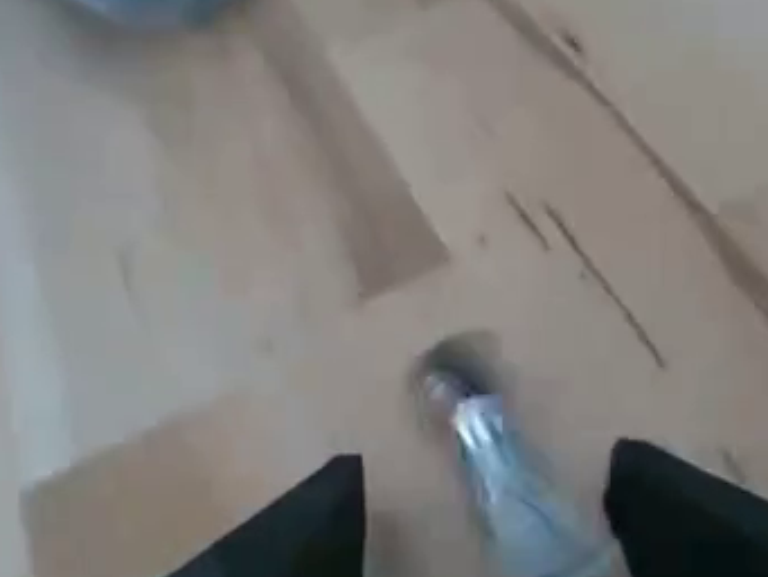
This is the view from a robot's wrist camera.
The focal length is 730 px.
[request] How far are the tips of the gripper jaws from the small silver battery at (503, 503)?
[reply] 2 mm
